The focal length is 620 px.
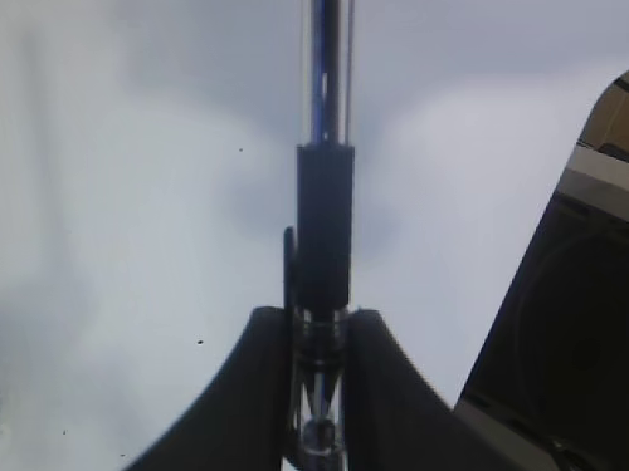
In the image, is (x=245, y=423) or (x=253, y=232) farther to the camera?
(x=253, y=232)

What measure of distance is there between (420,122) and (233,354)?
0.825 feet

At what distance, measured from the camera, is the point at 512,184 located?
1.114 feet

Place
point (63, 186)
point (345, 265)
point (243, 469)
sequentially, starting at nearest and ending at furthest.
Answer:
1. point (243, 469)
2. point (345, 265)
3. point (63, 186)

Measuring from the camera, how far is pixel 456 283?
34.4 cm

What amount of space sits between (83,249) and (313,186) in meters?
0.243

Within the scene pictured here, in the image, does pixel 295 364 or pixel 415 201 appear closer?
pixel 295 364

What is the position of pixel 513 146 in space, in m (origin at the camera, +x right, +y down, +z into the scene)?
(0.108, -0.049, 0.337)

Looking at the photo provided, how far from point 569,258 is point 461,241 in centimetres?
29.8

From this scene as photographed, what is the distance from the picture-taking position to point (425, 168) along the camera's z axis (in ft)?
1.091

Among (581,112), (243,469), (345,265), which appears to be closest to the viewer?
(243,469)

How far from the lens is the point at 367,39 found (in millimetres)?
319

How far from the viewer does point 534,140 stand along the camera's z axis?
33.7cm

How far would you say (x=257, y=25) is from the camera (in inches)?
12.25

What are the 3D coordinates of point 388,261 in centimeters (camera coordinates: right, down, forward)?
(4.0, 1.4, 33.7)

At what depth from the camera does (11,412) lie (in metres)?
0.326

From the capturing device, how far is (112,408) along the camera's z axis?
1.088ft

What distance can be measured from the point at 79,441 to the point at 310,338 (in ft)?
0.872

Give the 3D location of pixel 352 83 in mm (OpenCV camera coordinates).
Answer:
(20, -79, 317)

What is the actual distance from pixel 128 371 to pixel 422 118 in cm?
20.4

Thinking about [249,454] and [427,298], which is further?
[427,298]

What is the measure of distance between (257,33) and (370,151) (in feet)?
0.280

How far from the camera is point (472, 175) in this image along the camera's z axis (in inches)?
13.24
